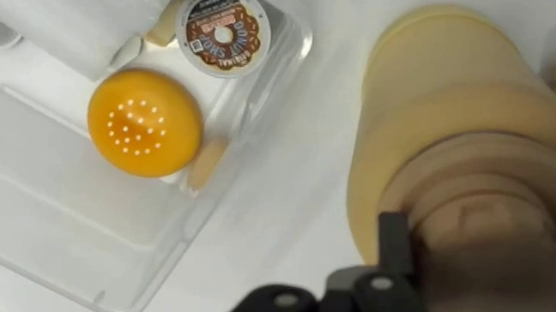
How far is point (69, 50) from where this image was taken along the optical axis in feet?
1.252

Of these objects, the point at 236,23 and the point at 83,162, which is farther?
the point at 83,162

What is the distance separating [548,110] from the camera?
0.183m

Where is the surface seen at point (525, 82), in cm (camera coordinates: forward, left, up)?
(19.0, -7.8, 2.3)

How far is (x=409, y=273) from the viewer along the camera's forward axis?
129 mm

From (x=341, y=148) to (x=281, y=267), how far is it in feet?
0.338

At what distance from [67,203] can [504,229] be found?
310 millimetres

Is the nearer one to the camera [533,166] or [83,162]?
[533,166]

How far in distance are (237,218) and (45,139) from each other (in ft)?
0.438

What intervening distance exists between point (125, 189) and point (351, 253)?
15.9cm

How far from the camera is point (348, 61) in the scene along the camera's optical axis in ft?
1.318

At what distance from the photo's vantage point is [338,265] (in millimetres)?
455

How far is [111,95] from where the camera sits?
40.8 centimetres

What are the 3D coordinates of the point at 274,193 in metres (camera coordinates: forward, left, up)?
(0.442, 0.001, -0.026)

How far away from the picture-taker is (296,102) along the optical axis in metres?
0.417

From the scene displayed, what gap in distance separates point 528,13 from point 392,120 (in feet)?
0.740

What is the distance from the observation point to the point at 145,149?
414mm

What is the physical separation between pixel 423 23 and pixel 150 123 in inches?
7.00

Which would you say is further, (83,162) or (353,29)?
(83,162)

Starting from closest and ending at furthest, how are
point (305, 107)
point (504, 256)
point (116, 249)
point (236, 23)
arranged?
1. point (504, 256)
2. point (236, 23)
3. point (116, 249)
4. point (305, 107)

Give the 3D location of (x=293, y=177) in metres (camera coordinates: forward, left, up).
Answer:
(0.436, -0.011, -0.015)

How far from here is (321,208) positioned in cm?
44.1

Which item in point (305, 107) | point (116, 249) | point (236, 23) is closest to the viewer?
point (236, 23)
